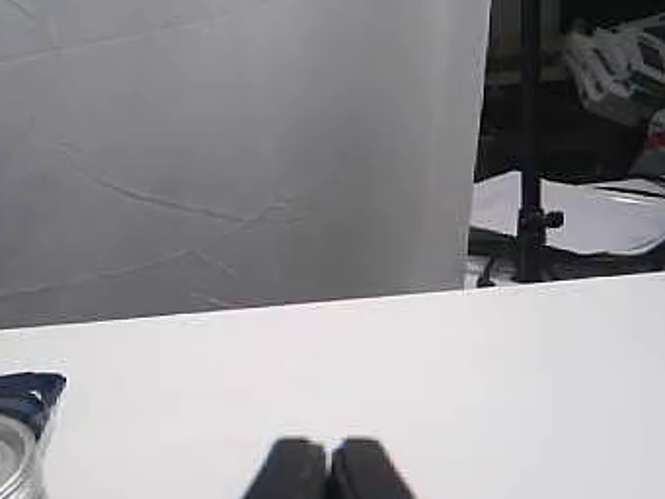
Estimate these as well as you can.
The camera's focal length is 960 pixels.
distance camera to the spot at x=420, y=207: 1.02 metres
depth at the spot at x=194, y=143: 1.02 metres
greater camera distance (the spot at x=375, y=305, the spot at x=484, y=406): the spot at x=375, y=305
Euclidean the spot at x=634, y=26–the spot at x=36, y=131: 2.74 metres
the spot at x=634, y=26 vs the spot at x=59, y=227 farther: the spot at x=634, y=26
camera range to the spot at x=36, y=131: 1.01 metres
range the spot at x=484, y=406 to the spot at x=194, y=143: 0.56 metres
